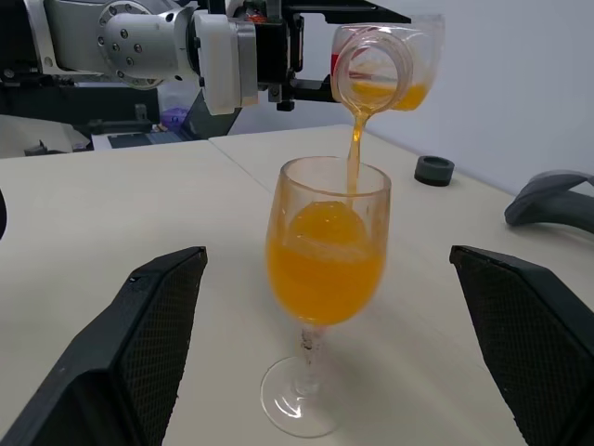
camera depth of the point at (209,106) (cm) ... 21
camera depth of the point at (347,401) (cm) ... 26
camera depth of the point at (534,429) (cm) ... 7
